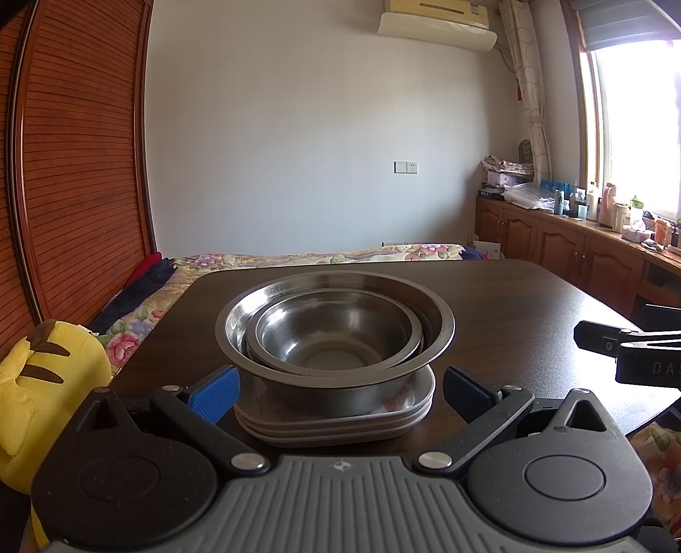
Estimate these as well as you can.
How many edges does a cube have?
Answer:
Twelve
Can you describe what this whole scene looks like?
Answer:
A dark table holds nested metal bowls sitting on a stack of trays, with a black gripper in the foreground. Behind it are flowery bedding and a plain pale wall with an air conditioner mounted high up. A reddish-brown slatted wardrobe and a yellow plush toy are on the left, and a wooden cabinet covered in bottles and other items sits by a bright window on the right.
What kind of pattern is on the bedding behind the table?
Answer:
A colourful floral pattern
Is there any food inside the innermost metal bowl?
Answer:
No, the innermost metal bowl is empty.
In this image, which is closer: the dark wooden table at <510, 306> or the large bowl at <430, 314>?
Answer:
the large bowl
